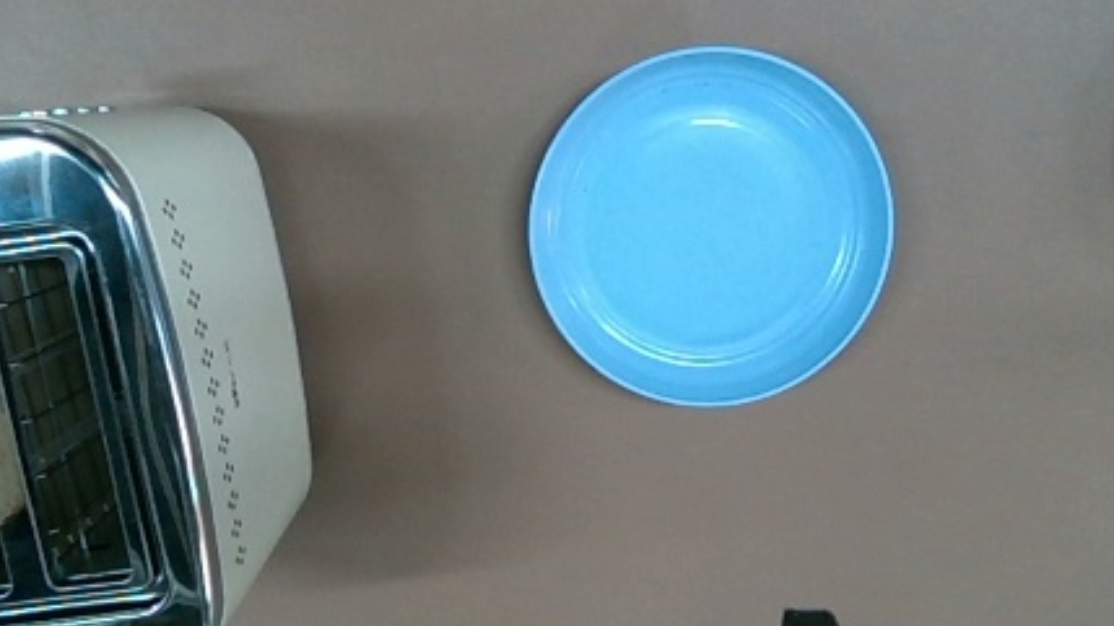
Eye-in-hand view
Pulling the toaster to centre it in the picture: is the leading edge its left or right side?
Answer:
right
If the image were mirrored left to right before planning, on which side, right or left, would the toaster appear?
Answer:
right
